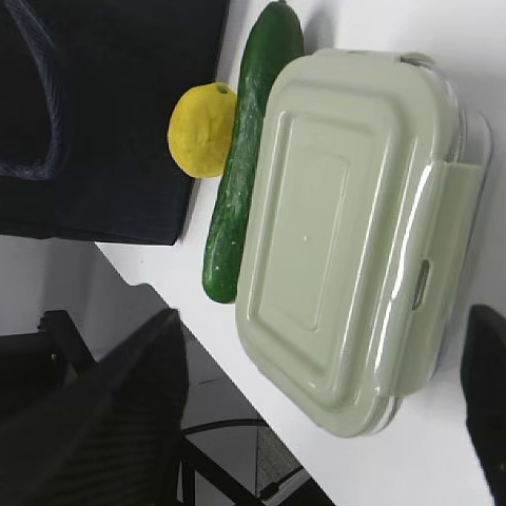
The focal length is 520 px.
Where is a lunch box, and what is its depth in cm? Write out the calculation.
Location: (335, 232)
Opposite edges: (326, 430), (392, 54)
Apparent size = sqrt((392 - 326)**2 + (430 - 54)**2) = 382 px
Actual size ~ 14.4 cm
Depth = focal length * actual size / apparent size = 520 * 14.4 / 382 = 19.6 cm
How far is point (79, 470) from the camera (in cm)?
7.1
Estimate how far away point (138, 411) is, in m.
0.09
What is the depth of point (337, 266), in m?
0.20
